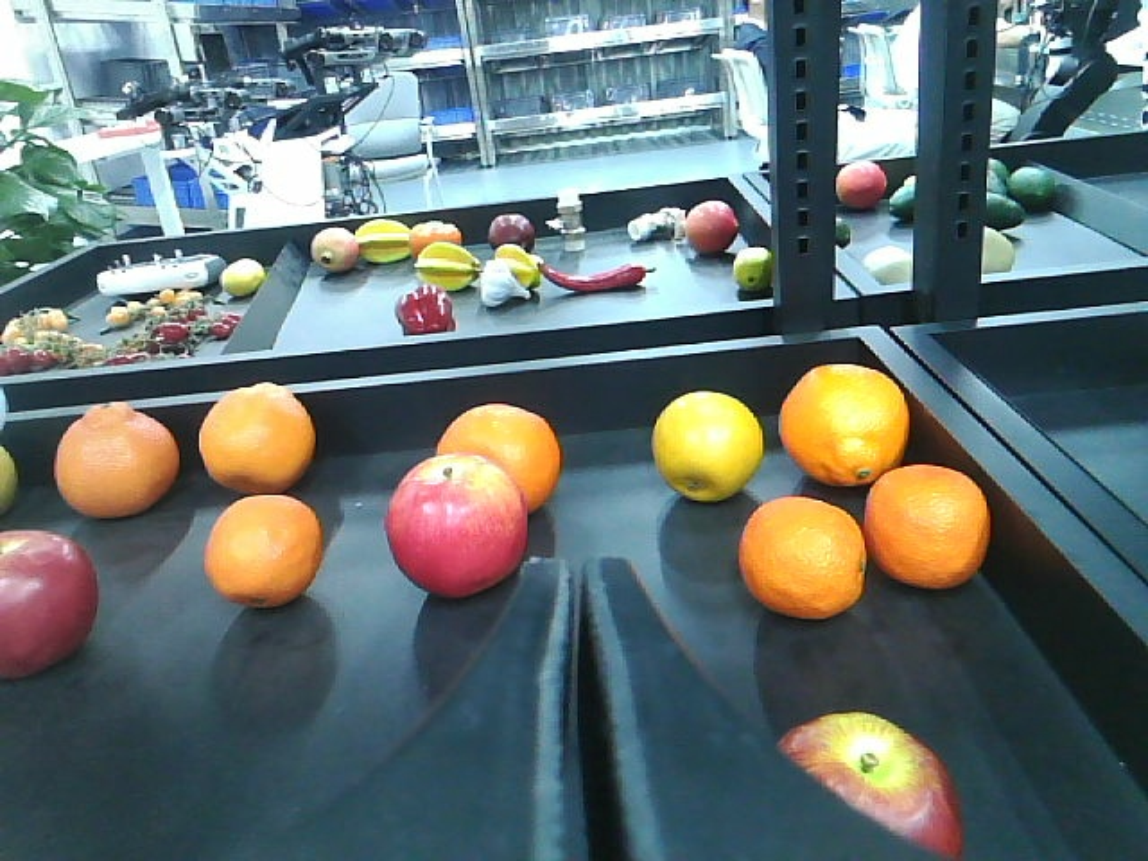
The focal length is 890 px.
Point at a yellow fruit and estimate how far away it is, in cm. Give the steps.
Pixel: (709, 443)
Edge pixels: (652, 446), (765, 446)
Apparent span = 765 - 652 = 113 px
True span ≈ 8.5 cm
Depth = focal length * true span / apparent span = 890 * 8.5 / 113 = 66.9 cm
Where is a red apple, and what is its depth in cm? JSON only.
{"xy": [458, 521], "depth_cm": 57.7}
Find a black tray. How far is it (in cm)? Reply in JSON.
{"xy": [164, 756], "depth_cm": 50.7}
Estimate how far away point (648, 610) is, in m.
0.10
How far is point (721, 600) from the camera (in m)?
0.58
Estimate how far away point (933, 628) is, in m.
0.53
